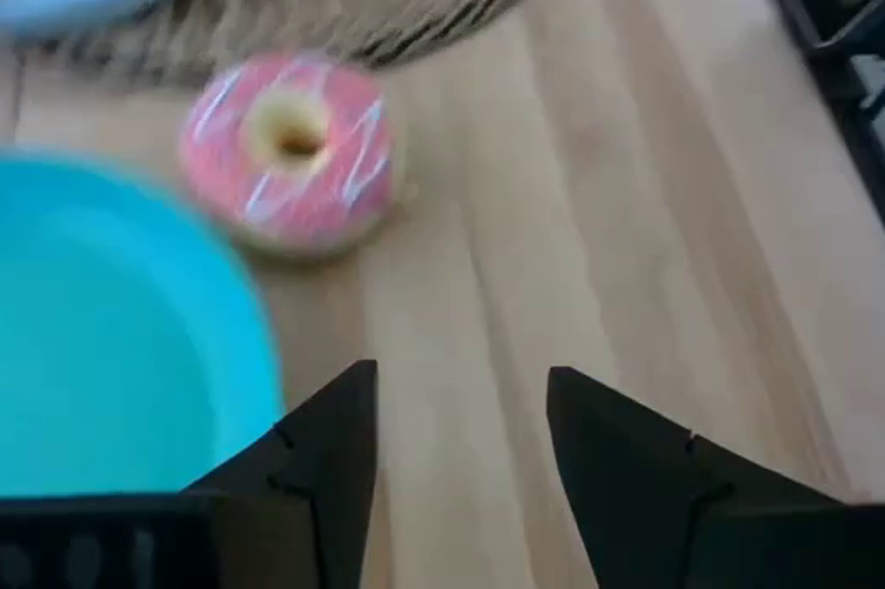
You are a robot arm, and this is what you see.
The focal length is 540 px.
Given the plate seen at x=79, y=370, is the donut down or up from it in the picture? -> up
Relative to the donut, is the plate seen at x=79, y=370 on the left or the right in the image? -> left
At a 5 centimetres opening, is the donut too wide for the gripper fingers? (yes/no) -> yes
